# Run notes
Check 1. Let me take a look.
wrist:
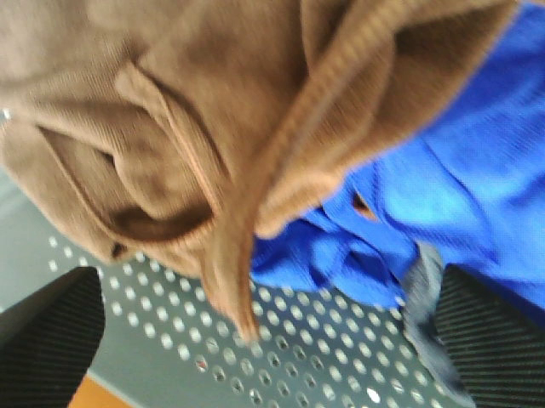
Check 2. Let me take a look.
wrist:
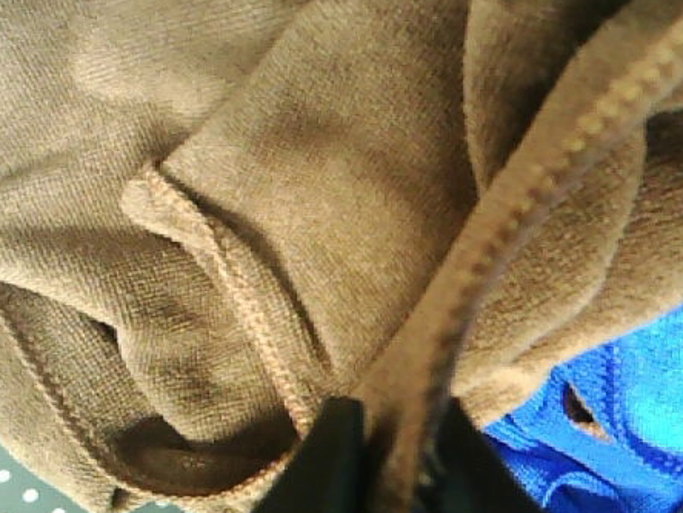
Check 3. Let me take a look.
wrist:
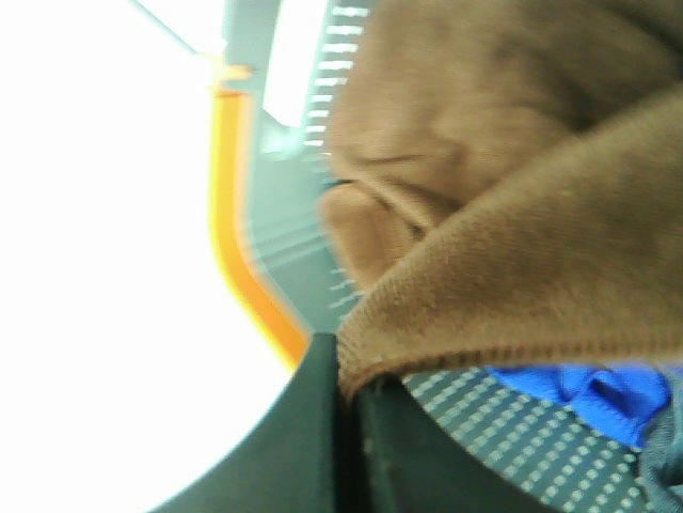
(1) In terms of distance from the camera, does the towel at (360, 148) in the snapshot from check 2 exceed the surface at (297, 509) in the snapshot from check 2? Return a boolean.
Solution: True
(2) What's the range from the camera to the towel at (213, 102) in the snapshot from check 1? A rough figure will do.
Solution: ~18 cm.
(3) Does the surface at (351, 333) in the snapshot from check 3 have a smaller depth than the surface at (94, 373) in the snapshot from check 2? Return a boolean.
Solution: True
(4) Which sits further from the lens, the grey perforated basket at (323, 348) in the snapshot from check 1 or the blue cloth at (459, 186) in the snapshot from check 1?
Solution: The grey perforated basket.
